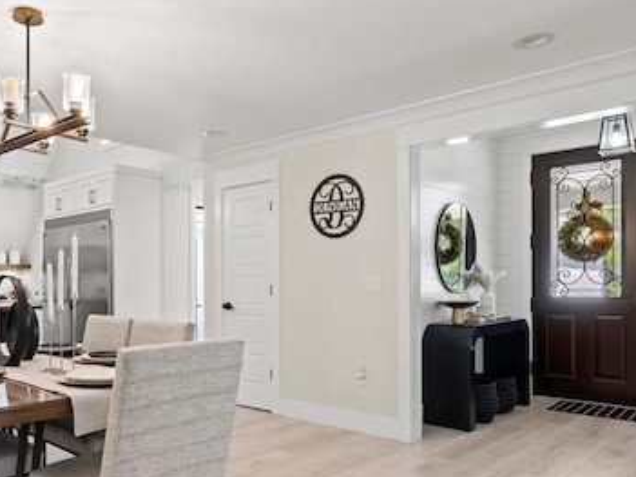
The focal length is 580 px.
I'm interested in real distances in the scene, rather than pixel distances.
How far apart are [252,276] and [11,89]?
298cm

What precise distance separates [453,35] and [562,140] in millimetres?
3239

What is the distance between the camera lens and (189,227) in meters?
6.66

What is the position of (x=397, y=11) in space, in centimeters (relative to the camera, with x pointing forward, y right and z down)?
(287, 34, -103)

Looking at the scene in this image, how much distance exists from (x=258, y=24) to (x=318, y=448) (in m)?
2.66

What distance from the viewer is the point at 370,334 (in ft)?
14.6

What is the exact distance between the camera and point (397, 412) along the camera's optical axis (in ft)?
13.9

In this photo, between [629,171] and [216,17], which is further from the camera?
[629,171]

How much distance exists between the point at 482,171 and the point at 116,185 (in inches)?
147

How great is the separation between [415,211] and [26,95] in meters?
2.75

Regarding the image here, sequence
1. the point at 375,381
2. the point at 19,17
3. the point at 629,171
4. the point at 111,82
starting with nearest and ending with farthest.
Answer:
the point at 19,17
the point at 111,82
the point at 375,381
the point at 629,171

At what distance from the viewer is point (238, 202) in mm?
5375

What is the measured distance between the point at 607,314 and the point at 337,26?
406 centimetres

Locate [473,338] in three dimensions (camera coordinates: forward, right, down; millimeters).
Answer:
(4638, 1163, 778)

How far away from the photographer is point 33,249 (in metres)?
8.59

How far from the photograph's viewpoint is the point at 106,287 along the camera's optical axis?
6.03m

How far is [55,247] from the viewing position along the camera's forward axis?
6846 mm

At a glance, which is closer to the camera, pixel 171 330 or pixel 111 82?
pixel 171 330

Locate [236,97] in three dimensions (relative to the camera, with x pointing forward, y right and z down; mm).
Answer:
(3905, -559, -934)

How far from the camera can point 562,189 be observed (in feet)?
19.9

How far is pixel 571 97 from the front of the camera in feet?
12.3

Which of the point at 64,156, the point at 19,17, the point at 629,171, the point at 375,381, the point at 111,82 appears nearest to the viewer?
the point at 19,17
